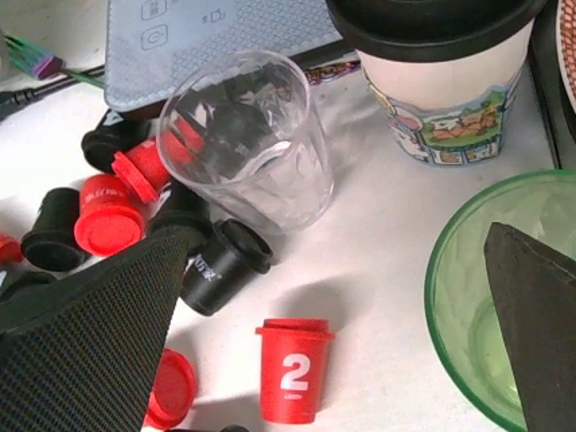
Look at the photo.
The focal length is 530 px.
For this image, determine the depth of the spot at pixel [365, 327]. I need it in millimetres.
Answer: roughly 255 mm
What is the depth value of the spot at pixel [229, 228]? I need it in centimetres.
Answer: roughly 26.5 cm
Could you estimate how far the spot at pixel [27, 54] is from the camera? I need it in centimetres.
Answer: roughly 41.7 cm
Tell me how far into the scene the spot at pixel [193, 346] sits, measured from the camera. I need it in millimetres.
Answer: roughly 280 mm
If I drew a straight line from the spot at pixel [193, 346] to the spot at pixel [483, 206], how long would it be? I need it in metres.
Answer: roughly 0.172 m
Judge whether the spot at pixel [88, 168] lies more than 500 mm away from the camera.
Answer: no
